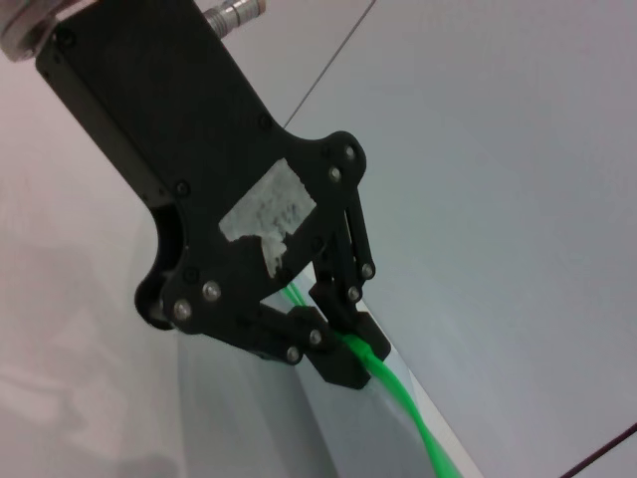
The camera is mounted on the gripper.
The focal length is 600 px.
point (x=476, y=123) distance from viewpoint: 48.1 cm.
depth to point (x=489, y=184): 47.1 cm.
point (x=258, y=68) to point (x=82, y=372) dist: 43.6 cm.
